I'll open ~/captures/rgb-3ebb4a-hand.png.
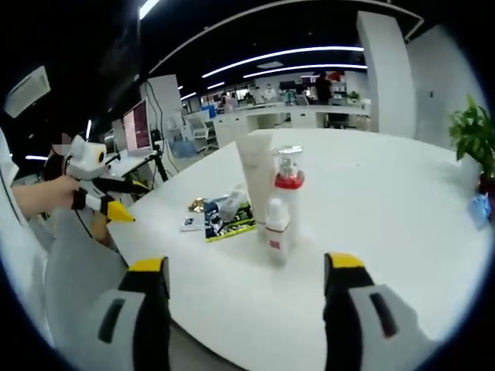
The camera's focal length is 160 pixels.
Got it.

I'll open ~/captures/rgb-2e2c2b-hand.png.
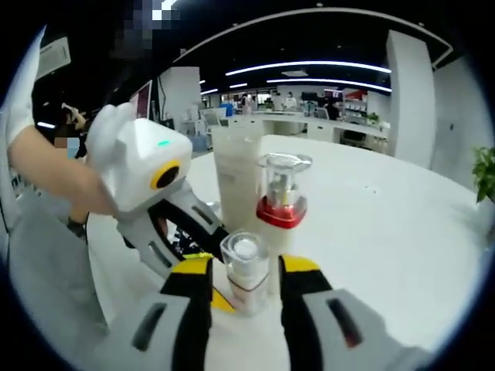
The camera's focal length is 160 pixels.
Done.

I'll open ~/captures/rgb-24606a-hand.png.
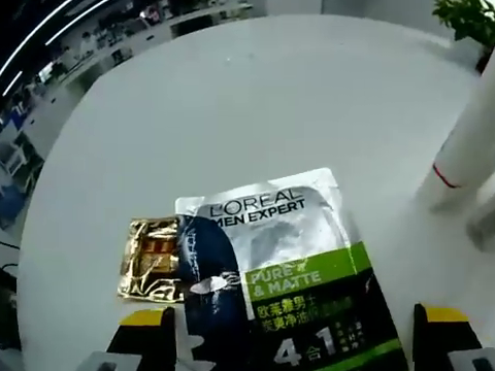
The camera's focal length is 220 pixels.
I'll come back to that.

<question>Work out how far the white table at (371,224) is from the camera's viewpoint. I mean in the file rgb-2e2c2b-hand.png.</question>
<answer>About 0.25 metres.</answer>
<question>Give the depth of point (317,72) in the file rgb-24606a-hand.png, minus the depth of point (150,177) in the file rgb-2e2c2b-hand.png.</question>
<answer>0.19 metres.</answer>
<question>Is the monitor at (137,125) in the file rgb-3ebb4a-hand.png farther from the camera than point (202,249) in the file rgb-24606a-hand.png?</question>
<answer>Yes.</answer>
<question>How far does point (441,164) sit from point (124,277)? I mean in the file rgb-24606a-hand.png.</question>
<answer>About 0.24 metres.</answer>
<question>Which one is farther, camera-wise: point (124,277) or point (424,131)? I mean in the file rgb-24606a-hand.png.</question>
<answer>Point (424,131).</answer>
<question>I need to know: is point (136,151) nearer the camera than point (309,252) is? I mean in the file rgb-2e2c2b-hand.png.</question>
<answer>Yes.</answer>
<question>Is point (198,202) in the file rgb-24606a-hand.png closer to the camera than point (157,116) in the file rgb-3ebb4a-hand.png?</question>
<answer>Yes.</answer>
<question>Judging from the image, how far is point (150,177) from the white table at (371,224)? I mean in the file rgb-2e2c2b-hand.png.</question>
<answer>About 0.37 metres.</answer>
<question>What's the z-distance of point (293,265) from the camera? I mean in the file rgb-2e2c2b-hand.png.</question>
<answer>About 0.08 metres.</answer>
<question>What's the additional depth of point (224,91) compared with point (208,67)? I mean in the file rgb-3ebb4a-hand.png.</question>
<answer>About 0.68 metres.</answer>
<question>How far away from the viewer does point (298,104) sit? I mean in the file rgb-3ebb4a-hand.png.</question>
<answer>About 3.17 metres.</answer>
